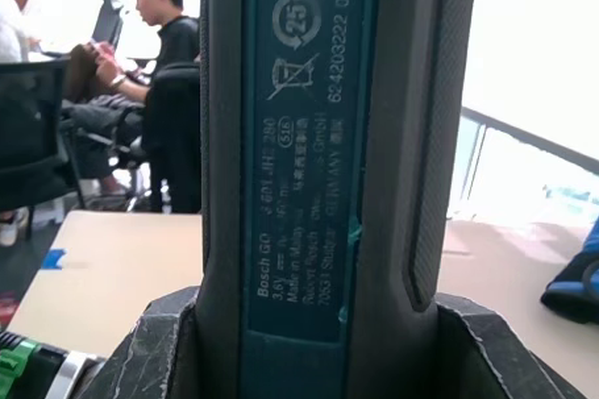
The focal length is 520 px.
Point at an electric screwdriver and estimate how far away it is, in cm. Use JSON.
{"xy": [335, 30], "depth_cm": 5.9}
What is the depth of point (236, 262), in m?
0.068
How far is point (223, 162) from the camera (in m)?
0.064
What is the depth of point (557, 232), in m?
0.719
